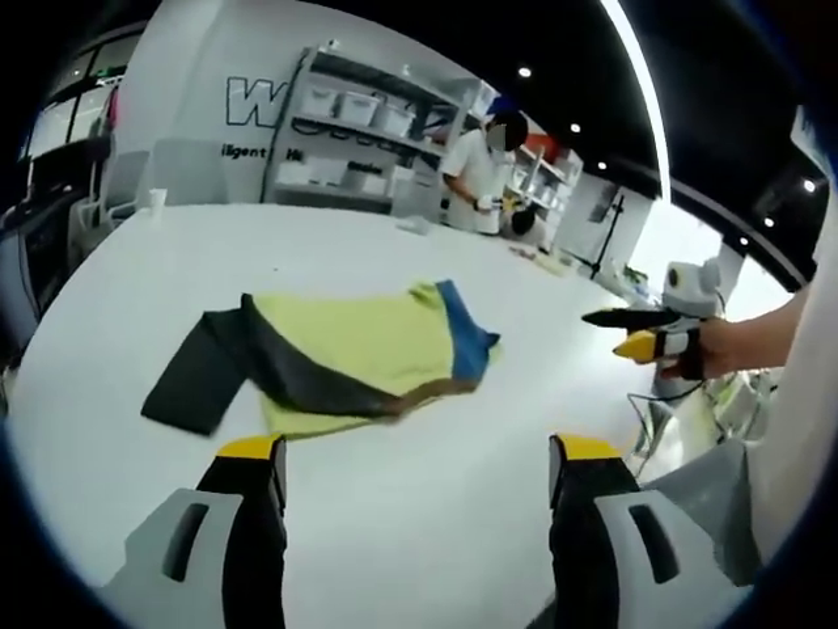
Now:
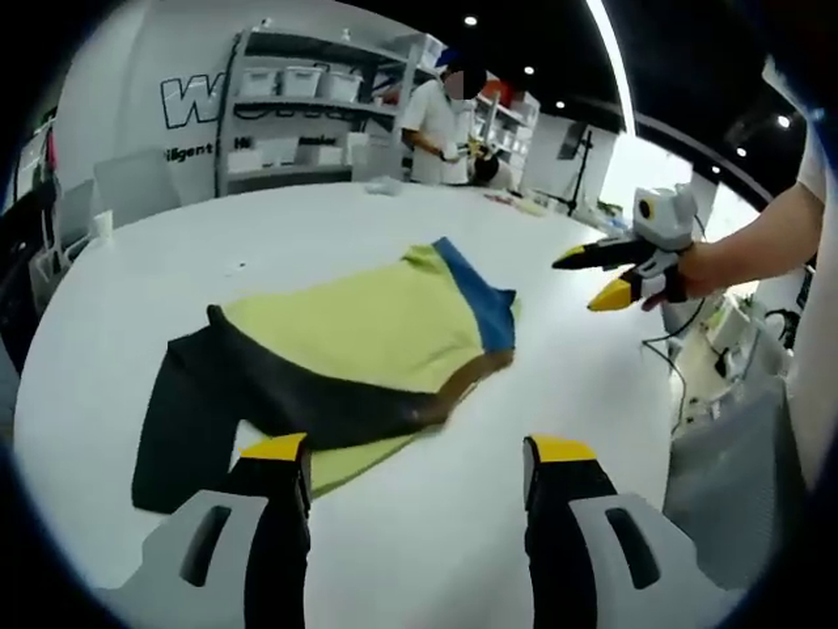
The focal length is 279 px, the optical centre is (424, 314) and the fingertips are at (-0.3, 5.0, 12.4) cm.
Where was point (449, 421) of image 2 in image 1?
[404, 418]
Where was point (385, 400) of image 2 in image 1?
[359, 391]
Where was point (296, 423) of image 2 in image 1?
[288, 390]
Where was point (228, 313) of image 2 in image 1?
[257, 303]
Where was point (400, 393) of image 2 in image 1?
[372, 389]
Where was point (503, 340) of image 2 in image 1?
[472, 371]
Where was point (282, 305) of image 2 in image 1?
[301, 308]
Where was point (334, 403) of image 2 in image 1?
[321, 383]
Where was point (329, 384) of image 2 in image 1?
[321, 371]
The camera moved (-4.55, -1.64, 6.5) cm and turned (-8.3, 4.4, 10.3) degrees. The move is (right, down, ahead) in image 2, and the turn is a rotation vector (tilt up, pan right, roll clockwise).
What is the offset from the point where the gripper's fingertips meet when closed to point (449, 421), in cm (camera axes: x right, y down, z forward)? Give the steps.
Same point in image 1: (404, 418)
Lens distortion: small
Corrected for the turn = (404, 418) rotated by (8.3, -4.4, -10.3) degrees = (398, 378)
Disparity in x = 398 − 449 = -51 px
Pixels from centre = 398 − 424 = -26 px
Depth = (focal length × move right − pixels from centre × move ahead) ÷ disparity = (279 × (-4.55) − (-26) × 6.5) ÷ (-51) = (-1269.45 − (-169)) ÷ (-51) = -1100.45 ÷ (-51) = 21.6 cm
Right of the camera ≈ 2.1 cm
Down from the camera ≈ 8.7 cm
Offset = (right, down, depth) − fingertips = (2.1, 8.7, 21.6) − (-0.3, 5.0, 12.4) = (2.4, 3.7, 9.2) cm
Would closing now pinch that exact spot? no
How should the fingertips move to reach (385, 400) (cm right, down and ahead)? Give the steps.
Same point in image 1: (359, 391)
Lens distortion: small
Corrected for the turn = (359, 391) rotated by (8.3, -4.4, -10.3) degrees = (350, 362)
Disparity in y = 362 − 400 = -38 px
Pixels from centre = 362 − 314 = 48 px
Depth = (focal length × move down − pixels from centre × move ahead) ÷ disparity = (279 × (-1.64) − 48 × 6.5) ÷ (-38) = (-457.56 − 312) ÷ (-38) = -769.56 ÷ (-38) = 20.3 cm
Right of the camera ≈ -3.0 cm
Down from the camera ≈ 6.5 cm
Offset = (right, down, depth) − fingertips = (-3.0, 6.5, 20.3) − (-0.3, 5.0, 12.4) = (-2.7, 1.5, 7.9) cm
Would closing now pinch that exact spot? no
